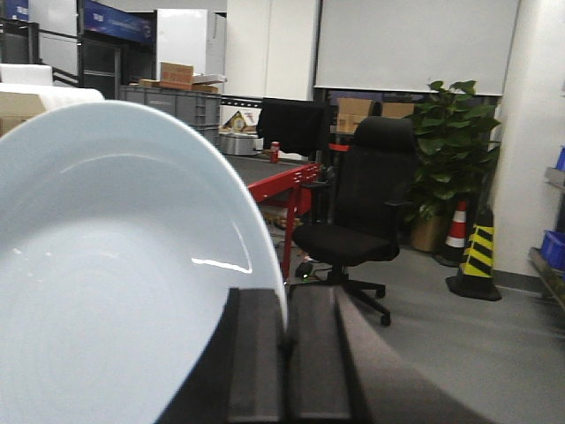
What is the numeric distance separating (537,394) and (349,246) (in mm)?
988

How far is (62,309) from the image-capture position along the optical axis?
17.3 cm

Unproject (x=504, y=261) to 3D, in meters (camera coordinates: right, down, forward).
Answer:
(1.456, 0.423, 2.858)

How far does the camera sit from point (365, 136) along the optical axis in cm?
246.6

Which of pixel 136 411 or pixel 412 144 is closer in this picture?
pixel 136 411

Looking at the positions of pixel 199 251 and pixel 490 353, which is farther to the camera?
pixel 490 353

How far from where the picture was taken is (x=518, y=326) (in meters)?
2.383

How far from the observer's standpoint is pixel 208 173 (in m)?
0.160

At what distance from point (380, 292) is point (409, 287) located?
12.22 inches

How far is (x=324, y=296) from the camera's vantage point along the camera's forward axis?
0.109 meters

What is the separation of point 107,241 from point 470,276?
2.876m

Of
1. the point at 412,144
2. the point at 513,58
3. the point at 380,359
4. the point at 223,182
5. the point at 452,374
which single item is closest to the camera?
the point at 380,359

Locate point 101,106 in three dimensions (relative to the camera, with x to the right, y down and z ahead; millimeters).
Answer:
(-70, -36, 174)

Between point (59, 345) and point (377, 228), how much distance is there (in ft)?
7.588

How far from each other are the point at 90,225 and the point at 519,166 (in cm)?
301.1

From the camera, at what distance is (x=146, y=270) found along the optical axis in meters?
0.172

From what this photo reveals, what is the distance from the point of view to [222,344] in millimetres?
91

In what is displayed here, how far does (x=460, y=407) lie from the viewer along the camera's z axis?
0.245 feet

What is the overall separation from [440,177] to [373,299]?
3.445 ft

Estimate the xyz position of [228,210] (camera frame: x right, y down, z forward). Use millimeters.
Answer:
(-19, 5, 159)

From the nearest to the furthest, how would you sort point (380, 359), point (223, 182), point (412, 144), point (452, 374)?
point (380, 359) → point (223, 182) → point (452, 374) → point (412, 144)

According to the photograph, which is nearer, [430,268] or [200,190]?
[200,190]

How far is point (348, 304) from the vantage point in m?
0.108
